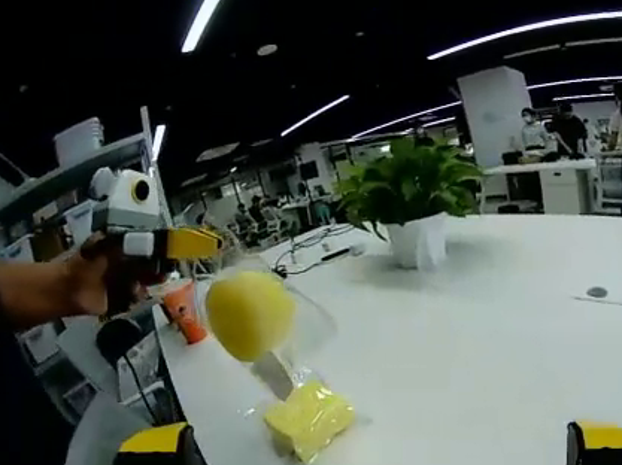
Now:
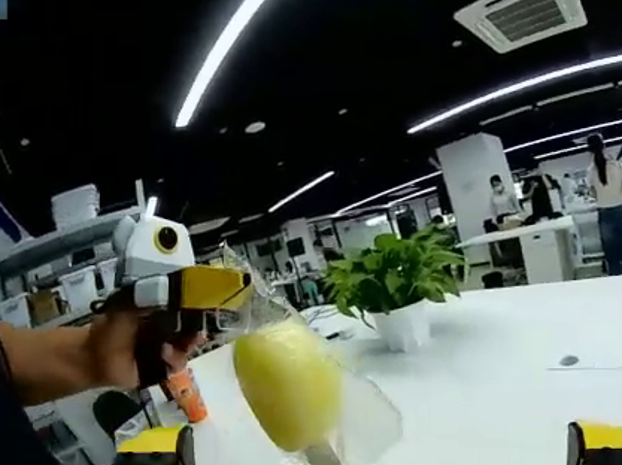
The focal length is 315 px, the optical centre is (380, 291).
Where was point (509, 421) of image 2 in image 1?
[531, 348]
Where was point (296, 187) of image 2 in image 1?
[309, 111]
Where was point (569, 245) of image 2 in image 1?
[589, 187]
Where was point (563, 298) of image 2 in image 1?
[586, 230]
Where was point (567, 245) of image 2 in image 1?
[588, 187]
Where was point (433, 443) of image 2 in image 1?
[446, 366]
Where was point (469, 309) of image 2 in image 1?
[488, 228]
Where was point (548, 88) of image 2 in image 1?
[578, 30]
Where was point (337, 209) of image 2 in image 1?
[352, 134]
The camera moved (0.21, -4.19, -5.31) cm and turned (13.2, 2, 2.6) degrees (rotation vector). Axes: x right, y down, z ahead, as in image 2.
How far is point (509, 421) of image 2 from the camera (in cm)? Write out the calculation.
Same point in image 1: (531, 348)
Lens distortion: too large to triangulate
Depth by eye ≈ 42.8 cm
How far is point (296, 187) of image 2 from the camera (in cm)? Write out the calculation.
Same point in image 1: (309, 111)
Lens distortion: too large to triangulate
Depth by eye ≈ 528.1 cm
